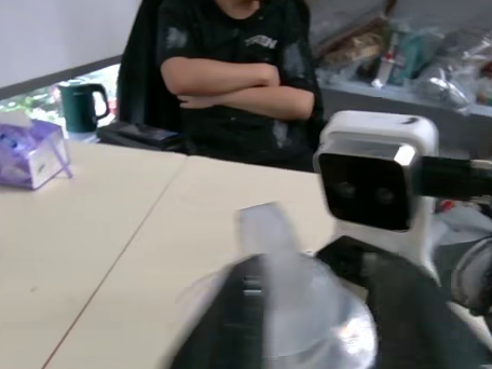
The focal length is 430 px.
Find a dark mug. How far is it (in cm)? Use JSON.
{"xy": [82, 119], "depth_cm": 120.8}
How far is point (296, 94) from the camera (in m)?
1.027
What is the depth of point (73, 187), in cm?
52.1
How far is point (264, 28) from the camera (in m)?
1.020
